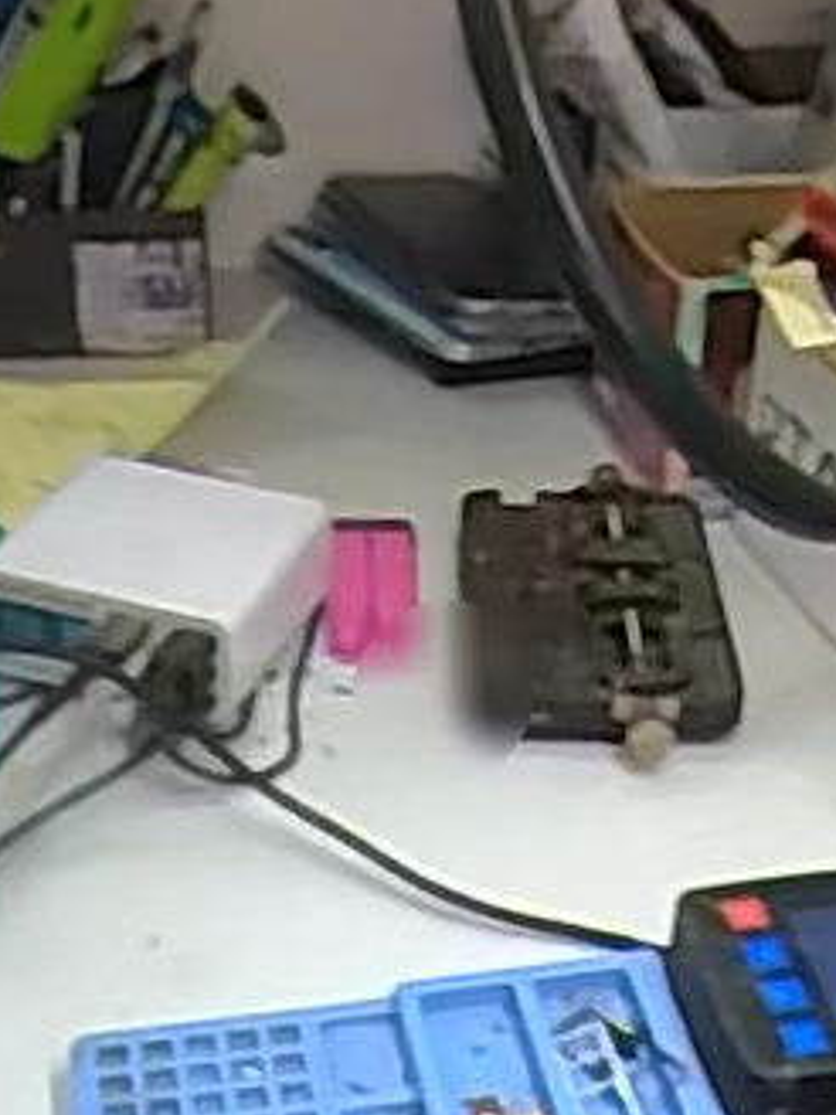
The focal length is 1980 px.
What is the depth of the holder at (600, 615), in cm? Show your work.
Edges: (603, 467), (603, 746)
Real span ~ 9.4 cm
Span in pixels = 746 - 467 = 279 px
Depth = focal length * real span / span in pixels = 1980 * 9.4 / 279 = 66.7 cm
